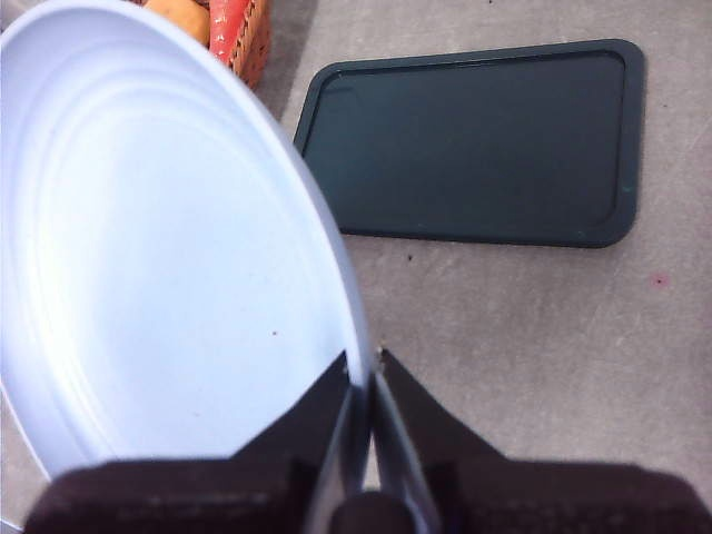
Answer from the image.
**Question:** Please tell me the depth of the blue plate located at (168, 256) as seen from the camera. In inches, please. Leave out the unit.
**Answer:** 7.1

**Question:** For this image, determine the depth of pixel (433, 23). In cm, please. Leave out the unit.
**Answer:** 44.6

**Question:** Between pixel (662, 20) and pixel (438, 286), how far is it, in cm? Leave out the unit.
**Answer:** 25.8

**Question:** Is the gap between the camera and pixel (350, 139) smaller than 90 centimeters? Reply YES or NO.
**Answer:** YES

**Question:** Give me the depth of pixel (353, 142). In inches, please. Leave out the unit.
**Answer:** 16.8

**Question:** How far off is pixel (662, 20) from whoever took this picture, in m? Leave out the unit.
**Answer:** 0.370

